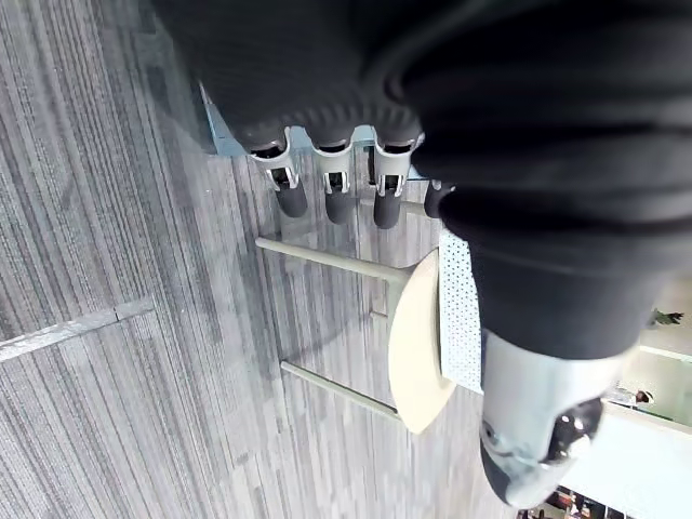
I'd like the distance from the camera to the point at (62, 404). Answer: Estimated at 54.4 cm.
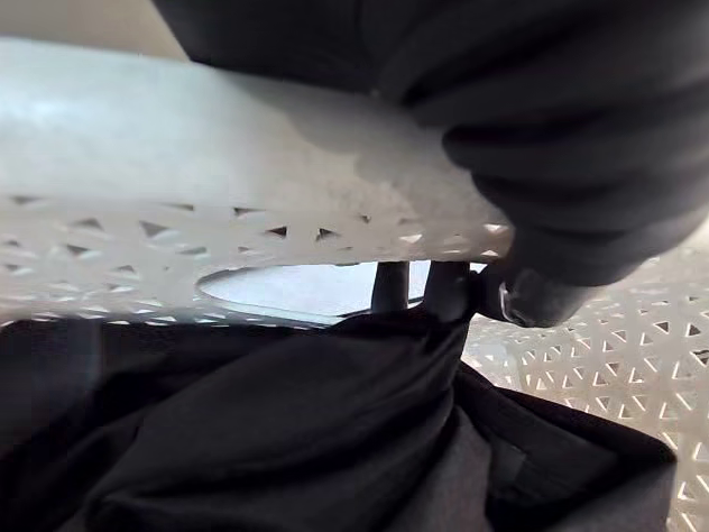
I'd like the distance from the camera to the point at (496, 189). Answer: Estimated at 6.0 cm.
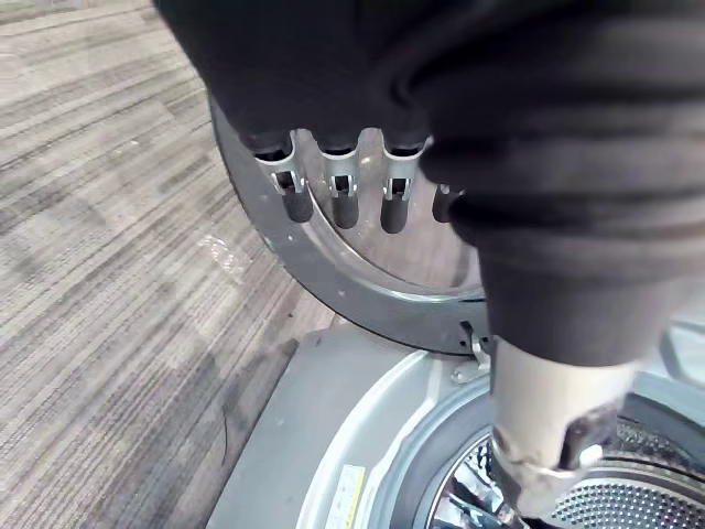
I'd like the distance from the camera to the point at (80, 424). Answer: Estimated at 37.2 cm.
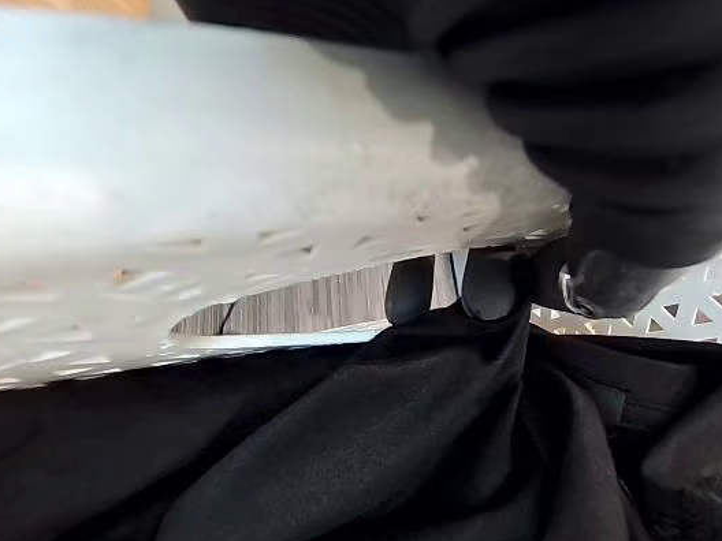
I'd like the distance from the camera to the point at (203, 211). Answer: Estimated at 4.8 cm.
